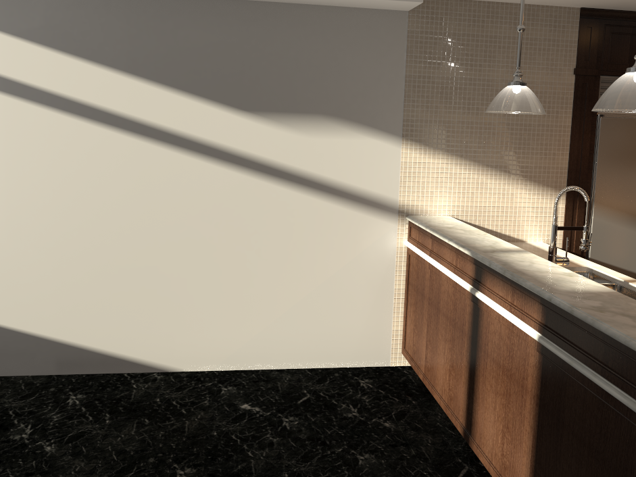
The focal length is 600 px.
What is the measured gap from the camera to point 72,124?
3730 mm

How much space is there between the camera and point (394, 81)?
397 centimetres

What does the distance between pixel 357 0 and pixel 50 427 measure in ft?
10.0

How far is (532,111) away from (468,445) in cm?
184

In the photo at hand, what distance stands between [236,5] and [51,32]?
116 centimetres

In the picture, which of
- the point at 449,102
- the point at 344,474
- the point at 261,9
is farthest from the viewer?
the point at 449,102

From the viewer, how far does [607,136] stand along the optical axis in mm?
4279

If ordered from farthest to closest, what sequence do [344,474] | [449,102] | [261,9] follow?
[449,102] → [261,9] → [344,474]

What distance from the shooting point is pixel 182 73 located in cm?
376

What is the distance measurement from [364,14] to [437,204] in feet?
4.60

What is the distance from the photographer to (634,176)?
437 centimetres

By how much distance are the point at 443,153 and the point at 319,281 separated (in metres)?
1.24

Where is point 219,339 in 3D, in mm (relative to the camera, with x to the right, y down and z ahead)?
(-672, 682, 4157)

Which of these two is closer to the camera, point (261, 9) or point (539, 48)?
point (261, 9)

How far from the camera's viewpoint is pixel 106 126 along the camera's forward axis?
376 cm

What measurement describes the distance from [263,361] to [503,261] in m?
2.00

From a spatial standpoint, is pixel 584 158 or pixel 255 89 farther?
pixel 584 158

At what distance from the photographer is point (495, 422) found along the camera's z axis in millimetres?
2912

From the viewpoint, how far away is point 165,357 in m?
4.13

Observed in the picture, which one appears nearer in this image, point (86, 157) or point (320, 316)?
point (86, 157)

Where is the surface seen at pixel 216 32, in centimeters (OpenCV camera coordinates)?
(-66, -133, 374)

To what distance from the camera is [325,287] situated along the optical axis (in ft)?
13.8

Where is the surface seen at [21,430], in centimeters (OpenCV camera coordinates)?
(-161, 103, 336)
